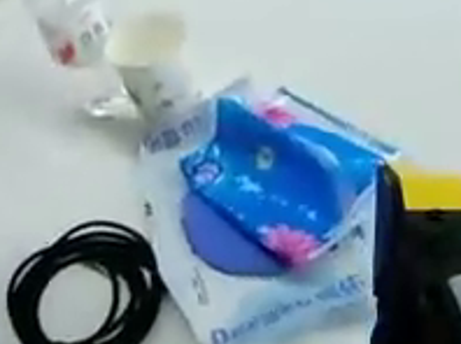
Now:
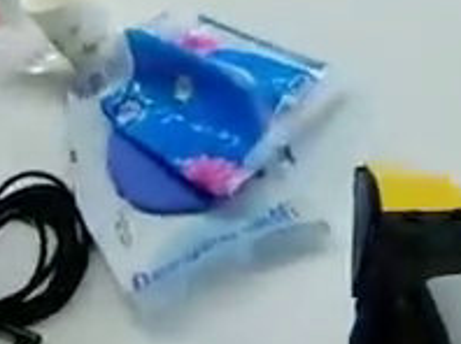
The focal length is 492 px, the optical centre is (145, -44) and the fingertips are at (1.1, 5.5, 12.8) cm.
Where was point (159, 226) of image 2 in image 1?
[234, 286]
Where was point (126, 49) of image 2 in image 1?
[212, 115]
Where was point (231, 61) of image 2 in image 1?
[312, 138]
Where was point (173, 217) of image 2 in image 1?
[248, 279]
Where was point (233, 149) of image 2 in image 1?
[311, 223]
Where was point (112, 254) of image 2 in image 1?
[190, 309]
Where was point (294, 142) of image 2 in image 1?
[362, 218]
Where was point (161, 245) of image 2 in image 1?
[238, 304]
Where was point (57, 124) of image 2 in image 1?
[129, 174]
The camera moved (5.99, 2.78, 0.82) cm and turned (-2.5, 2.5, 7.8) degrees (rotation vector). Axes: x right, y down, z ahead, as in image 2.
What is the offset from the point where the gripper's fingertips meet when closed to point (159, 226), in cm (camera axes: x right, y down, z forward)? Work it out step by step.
Match in image 1: (234, 286)
Lens distortion: too large to triangulate
Depth ≈ 24.3 cm
Right of the camera ≈ 0.7 cm
Down from the camera ≈ 15.0 cm
From the fingertips = (right, down, depth) - fingertips = (0.7, 15.0, 24.3) - (1.1, 5.5, 12.8) = (-0.4, 9.5, 11.5) cm
Between the fingers? no
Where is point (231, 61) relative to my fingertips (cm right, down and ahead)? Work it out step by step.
Match in image 1: (312, 138)
Lens distortion: too large to triangulate
Depth ≈ 30.6 cm
Right of the camera ≈ 5.5 cm
Down from the camera ≈ 6.8 cm
From the fingertips = (right, down, depth) - fingertips = (5.5, 6.8, 30.6) - (1.1, 5.5, 12.8) = (4.4, 1.3, 17.8) cm
Between the fingers? no
